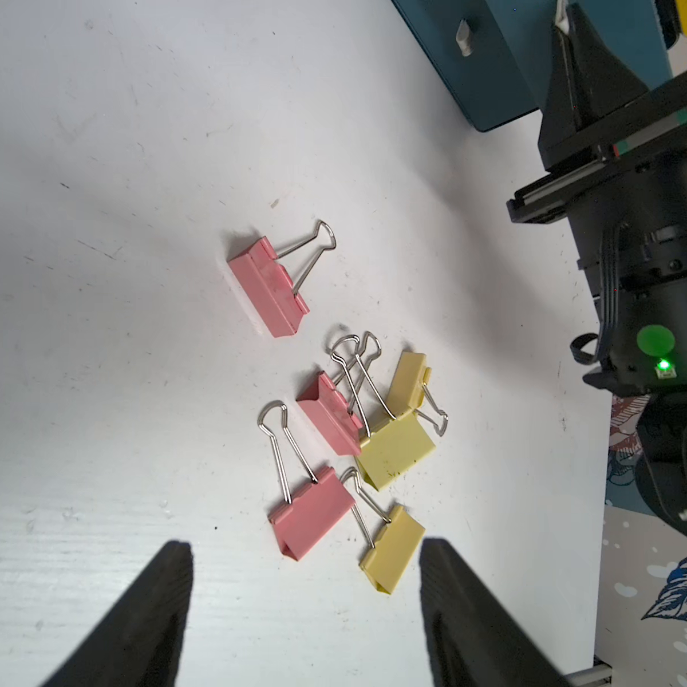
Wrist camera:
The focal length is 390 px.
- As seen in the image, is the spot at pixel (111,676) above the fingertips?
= no
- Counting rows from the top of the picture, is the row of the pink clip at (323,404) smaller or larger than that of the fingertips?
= smaller
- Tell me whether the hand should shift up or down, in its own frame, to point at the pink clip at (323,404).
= down
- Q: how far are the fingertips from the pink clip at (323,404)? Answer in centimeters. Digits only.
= 14.2
